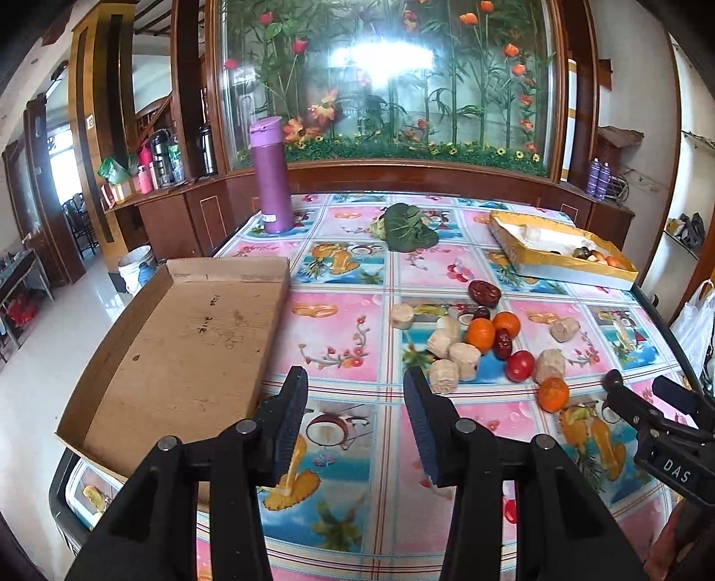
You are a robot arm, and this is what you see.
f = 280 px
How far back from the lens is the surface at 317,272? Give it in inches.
Approximately 15 in.

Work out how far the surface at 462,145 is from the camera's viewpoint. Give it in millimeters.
Approximately 1153 mm.

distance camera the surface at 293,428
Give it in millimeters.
Approximately 88 mm.

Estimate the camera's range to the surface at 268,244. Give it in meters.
Approximately 0.47 m.

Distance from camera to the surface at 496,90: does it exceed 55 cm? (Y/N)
Y.

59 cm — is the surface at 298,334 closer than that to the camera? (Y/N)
Y.

